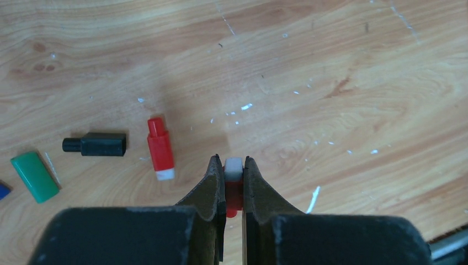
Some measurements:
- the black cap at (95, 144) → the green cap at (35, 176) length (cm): 4
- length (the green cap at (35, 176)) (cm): 3
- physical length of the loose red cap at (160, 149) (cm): 4
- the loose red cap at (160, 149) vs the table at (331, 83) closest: loose red cap
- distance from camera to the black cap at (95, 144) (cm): 14
